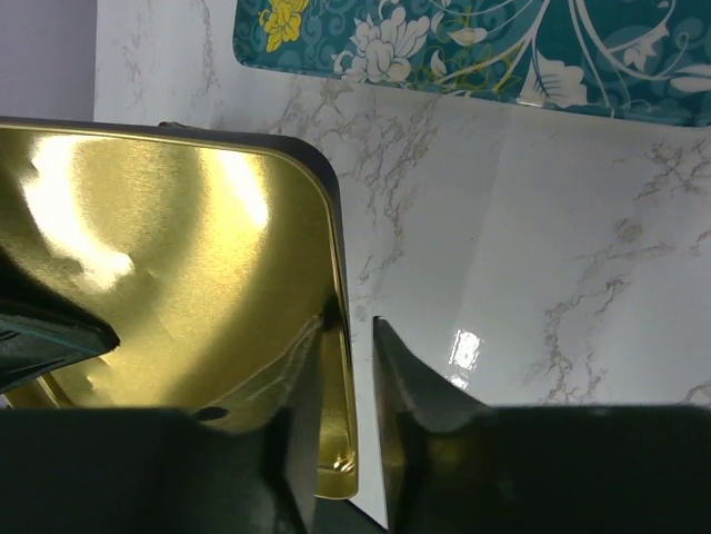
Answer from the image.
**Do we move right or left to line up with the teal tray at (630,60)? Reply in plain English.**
To line up with the teal tray at (630,60), the gripper must shift right.

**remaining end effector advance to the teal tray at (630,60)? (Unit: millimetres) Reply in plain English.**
The remaining forward travel before the fingers are even with the teal tray at (630,60) is 143 millimetres.

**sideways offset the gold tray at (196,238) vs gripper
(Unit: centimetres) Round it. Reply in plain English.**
With respect to the gripper tips, the lateral displacement of the gold tray at (196,238) is 5 centimetres to the left.

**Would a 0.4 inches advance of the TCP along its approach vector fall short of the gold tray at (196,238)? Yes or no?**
yes

